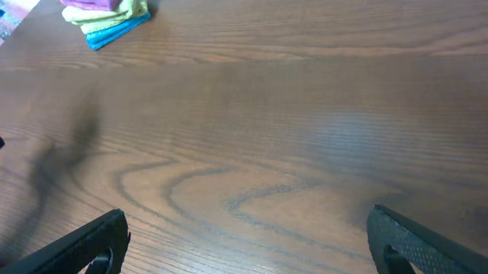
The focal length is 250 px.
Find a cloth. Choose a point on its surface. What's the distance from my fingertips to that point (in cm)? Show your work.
Where the fingertips would meet: at (241, 226), depth: about 9.5 cm
Cloth: at (95, 20), depth: about 51.0 cm
Ahead = object depth - fingertip depth = 51.0 - 9.5 = 41.5 cm
Right of the fingertips: about -30.4 cm
Down from the fingertips: about -27.6 cm
Distance = sqrt(ahead^2 + right^2 + down^2) = sqrt(41.5^2 + (-30.4)^2 + (-27.6)^2) = 58.4 cm
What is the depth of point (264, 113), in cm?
33.8
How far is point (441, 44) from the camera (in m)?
0.302
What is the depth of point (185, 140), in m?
0.359
